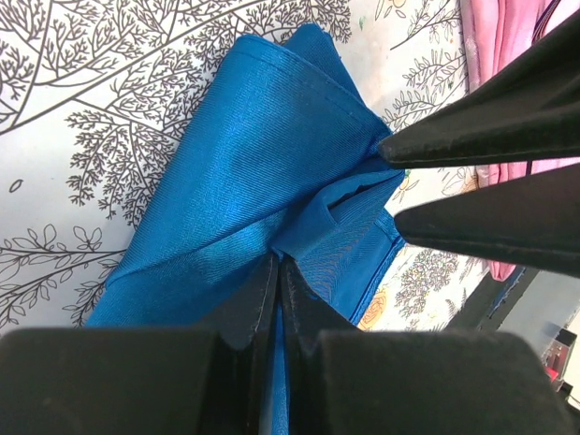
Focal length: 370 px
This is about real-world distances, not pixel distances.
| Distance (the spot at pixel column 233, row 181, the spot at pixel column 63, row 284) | 0.06 meters |
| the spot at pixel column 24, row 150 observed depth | 0.09 meters |
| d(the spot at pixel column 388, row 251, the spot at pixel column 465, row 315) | 0.19 meters |
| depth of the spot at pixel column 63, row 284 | 0.11 meters |
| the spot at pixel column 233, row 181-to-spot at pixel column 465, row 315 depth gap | 0.23 meters |
